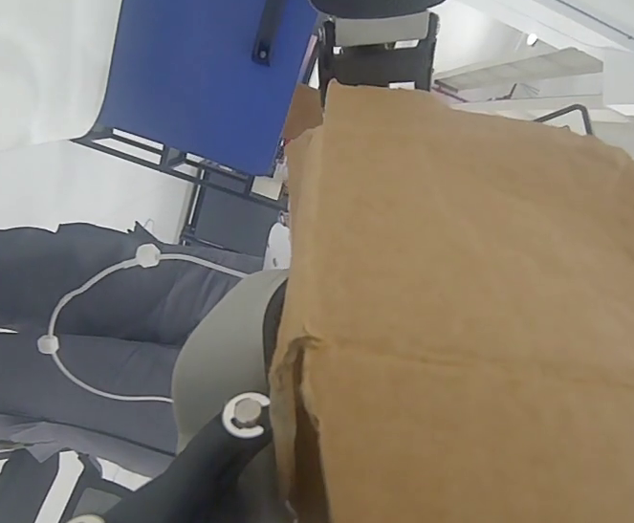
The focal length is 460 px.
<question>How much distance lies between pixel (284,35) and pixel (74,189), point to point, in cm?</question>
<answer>174.6</answer>
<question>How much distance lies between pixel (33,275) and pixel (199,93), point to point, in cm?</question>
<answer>45.5</answer>
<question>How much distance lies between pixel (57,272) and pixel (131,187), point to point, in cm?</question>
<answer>226.2</answer>
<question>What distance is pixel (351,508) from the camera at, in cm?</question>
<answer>6.2</answer>
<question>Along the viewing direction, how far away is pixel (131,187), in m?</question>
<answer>2.870</answer>
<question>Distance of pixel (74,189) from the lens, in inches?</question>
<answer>78.9</answer>
